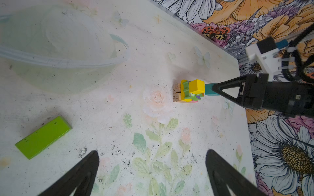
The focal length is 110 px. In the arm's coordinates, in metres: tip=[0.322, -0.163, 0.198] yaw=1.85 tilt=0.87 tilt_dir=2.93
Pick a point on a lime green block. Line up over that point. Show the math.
Lime green block: at (43, 137)
Spot straight below the gripper: (111, 139)
Gap right in the picture ≈ -0.109 m
Gap up in the picture ≈ 0.011 m
Picture right, in the arm's axes = (cos(yaw), sin(yaw)) = (cos(1.85), sin(1.85)) = (-0.276, 0.961)
Picture up, in the arm's axes = (-sin(yaw), cos(yaw)) = (-0.961, -0.276)
Move = gap right * picture right + gap up * picture up = -0.109 * (-0.276, 0.961) + 0.011 * (-0.961, -0.276) = (0.020, -0.108) m
Goal = tip + move = (0.322, -0.163) + (0.020, -0.108) = (0.342, -0.271) m
Distance to move = sqrt(0.020^2 + (-0.108)^2) = 0.110 m
Lined up before moving (within 0.02 m)? 0.110 >= 0.02, so no
